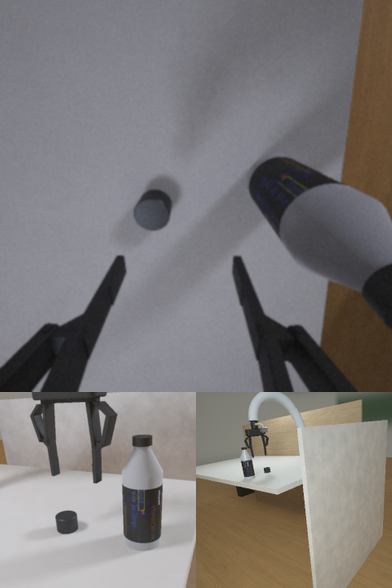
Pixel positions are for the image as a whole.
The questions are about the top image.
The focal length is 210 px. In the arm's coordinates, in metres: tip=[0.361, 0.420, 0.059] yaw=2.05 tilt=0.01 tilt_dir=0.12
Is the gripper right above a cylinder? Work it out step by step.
Cylinder: pixel (153, 210)
Where the gripper would land: (183, 206)
Error right in the picture ≈ -0.033 m
Error up in the picture ≈ 0.008 m
Picture right, in the arm's axes = (cos(yaw), sin(yaw)) = (cos(2.05), sin(2.05)) = (-0.461, 0.887)
Picture up, in the arm's axes = (-sin(yaw), cos(yaw)) = (-0.887, -0.461)
Move = error right × picture right + error up × picture up = -0.033 × (-0.461, 0.887) + 0.008 × (-0.887, -0.461) = (0.008, -0.033) m
New position = tip + move = (0.361, 0.420) + (0.008, -0.033) = (0.369, 0.387) m
Distance to move = √(0.008² + (-0.033)²) = 0.034 m
Lined up (within 0.02 m)? 0.034 ≥ 0.02, so no
